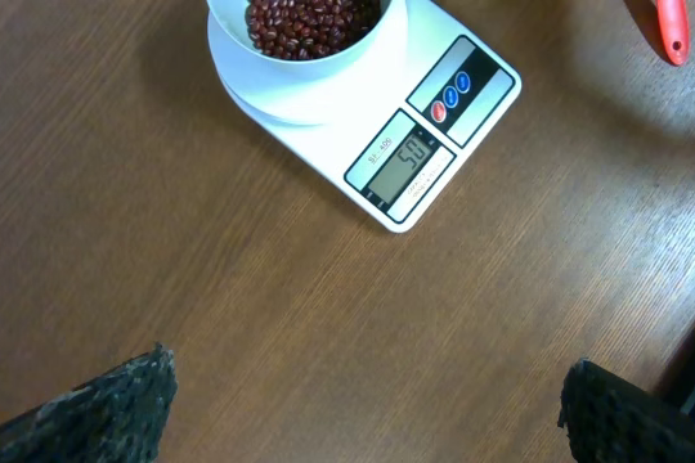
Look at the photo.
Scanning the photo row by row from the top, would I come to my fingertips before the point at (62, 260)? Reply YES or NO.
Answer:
NO
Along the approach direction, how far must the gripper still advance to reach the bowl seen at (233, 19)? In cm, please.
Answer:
23.0
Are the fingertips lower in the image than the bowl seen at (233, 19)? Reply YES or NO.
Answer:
YES
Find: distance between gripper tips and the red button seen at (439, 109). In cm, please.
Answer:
25.3
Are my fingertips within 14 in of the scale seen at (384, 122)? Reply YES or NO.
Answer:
YES
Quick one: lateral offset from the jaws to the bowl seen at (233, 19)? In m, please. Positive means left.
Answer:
+0.092
